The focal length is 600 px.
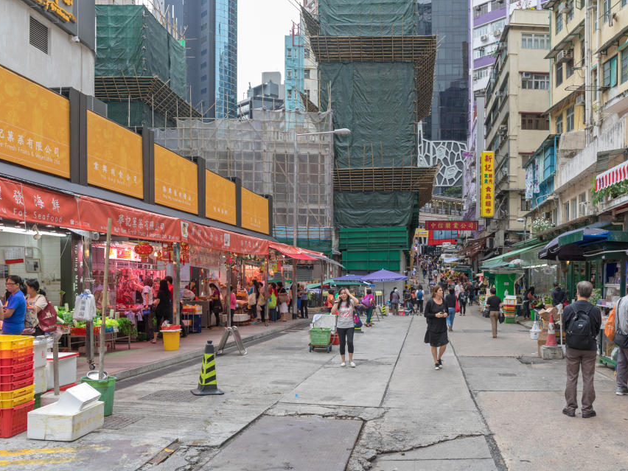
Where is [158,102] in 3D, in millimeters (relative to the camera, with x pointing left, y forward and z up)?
(10738, 41932, 9235)

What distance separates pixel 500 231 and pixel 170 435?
43739mm

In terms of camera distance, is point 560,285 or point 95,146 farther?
point 560,285

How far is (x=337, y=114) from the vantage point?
47.0 meters

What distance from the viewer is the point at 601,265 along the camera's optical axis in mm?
14636

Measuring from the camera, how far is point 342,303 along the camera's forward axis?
13113 mm

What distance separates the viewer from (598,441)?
654 cm

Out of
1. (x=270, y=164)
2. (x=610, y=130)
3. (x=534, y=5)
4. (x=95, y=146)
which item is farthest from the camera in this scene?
(x=534, y=5)

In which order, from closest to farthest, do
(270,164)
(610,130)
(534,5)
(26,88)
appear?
(26,88), (610,130), (270,164), (534,5)

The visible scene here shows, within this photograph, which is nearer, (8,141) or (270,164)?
(8,141)

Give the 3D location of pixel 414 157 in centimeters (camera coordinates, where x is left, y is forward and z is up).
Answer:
(-808, 4846, 627)

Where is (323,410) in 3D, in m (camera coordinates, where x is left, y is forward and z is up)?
(-0.13, 8.34, -2.42)

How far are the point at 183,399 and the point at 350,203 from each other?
38024 millimetres

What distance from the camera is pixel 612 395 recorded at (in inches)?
355

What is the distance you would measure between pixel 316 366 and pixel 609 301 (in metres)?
6.03

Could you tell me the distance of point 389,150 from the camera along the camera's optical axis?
152 ft

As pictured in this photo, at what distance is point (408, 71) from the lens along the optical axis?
4659 cm

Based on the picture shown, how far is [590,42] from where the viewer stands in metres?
23.7

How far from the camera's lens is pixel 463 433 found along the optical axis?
7.08 meters

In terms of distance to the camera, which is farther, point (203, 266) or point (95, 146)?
point (203, 266)

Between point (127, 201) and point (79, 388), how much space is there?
10097mm

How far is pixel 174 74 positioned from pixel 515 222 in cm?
2757

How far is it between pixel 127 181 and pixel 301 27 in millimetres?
44790
